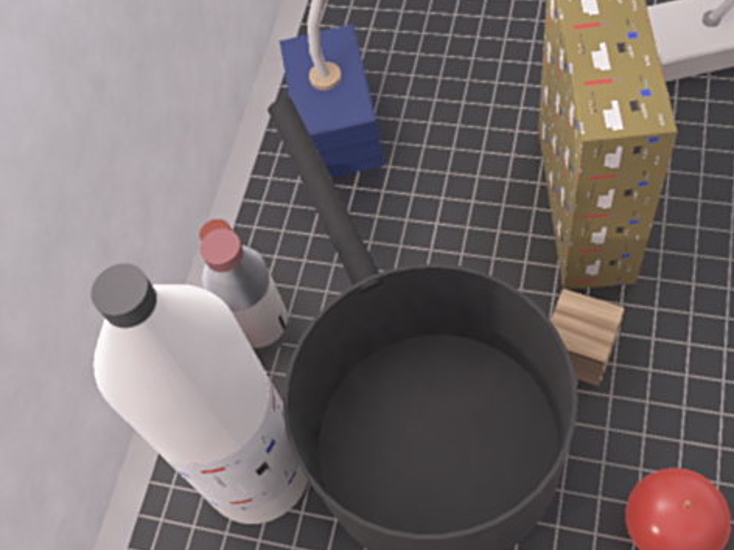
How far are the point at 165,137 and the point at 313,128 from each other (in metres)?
0.699

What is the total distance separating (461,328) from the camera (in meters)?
0.759

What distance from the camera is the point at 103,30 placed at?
4.022ft

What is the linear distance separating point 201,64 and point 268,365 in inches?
35.15

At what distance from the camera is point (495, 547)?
0.653 metres

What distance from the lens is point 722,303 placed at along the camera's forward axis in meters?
0.763

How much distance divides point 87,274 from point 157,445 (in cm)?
75.8

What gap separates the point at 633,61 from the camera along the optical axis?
63.1 centimetres

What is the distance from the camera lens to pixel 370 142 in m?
0.833

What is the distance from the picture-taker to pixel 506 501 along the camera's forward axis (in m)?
0.704

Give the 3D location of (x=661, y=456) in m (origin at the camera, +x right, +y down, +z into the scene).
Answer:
(0.223, 0.137, 0.710)

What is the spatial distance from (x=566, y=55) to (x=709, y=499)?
31.7 centimetres

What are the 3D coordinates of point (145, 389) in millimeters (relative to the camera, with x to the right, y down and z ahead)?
(-122, 63, 507)

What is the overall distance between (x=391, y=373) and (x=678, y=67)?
0.391 metres

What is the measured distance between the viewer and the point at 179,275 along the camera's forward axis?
157.4 cm

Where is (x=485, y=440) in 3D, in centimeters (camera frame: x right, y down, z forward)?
(9.3, 12.9, 72.8)

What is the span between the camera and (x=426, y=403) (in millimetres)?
749

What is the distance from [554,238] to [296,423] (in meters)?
0.293
